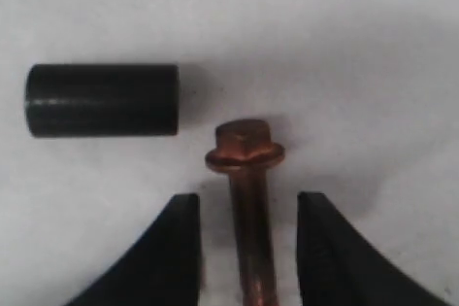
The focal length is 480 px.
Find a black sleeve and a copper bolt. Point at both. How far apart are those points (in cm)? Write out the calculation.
Black sleeve: pixel (102, 100), depth ≈ 12.3 cm
Copper bolt: pixel (247, 225), depth ≈ 13.2 cm
Difference across the image ≈ 5.1 cm
Depth difference = 13.2 - 12.3 = 0.9 cm
Straight-line distance = sqrt(difference across the image^2 + depth difference^2) = sqrt(5.1^2 + 0.9^2) = 5.2 cm
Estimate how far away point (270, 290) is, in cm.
13.6
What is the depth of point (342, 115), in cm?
14.6
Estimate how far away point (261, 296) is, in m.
0.14
